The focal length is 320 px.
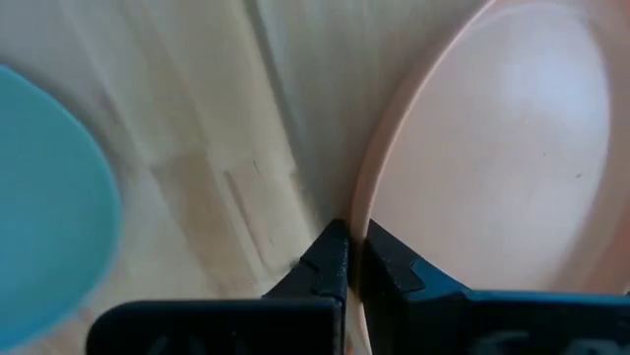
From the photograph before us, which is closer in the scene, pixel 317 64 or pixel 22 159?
pixel 22 159

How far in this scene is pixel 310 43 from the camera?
237 millimetres

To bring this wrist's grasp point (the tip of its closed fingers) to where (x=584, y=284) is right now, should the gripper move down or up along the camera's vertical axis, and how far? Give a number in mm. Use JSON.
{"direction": "down", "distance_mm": 39}

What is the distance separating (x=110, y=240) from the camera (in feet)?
0.671

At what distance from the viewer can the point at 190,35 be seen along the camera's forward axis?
206 millimetres

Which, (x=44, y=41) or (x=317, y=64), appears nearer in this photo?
(x=44, y=41)

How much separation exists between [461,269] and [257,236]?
0.548 ft

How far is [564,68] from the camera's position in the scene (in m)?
0.125

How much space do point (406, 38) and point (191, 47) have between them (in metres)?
0.170

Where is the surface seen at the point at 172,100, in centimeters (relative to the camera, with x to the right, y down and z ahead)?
(-9.9, -5.2, 21.1)

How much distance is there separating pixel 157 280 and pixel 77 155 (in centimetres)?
10.4

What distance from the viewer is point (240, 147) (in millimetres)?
238

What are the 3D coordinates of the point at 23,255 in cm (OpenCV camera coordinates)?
(-18.7, 4.9, 19.8)

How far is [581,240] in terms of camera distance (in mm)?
171

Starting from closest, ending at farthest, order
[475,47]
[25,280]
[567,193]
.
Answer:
1. [475,47]
2. [567,193]
3. [25,280]

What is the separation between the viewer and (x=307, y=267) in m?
0.071

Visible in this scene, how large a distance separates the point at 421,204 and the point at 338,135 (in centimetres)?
15.4

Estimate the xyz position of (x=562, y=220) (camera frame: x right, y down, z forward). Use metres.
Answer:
(0.123, 0.022, 0.162)

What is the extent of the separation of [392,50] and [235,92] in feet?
0.438

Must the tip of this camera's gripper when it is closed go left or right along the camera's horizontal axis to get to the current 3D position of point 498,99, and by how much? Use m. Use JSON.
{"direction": "right", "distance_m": 0.056}

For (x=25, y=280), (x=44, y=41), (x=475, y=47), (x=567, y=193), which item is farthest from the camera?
(x=25, y=280)

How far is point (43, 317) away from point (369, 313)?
0.229 metres

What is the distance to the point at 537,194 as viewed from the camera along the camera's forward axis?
5.76 inches

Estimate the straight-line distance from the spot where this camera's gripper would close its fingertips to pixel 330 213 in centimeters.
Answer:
17.5

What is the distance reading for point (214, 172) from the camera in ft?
0.769

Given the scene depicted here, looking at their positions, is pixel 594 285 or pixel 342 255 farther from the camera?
pixel 594 285

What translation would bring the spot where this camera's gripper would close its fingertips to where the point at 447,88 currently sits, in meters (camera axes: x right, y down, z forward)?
(0.033, -0.050, 0.001)
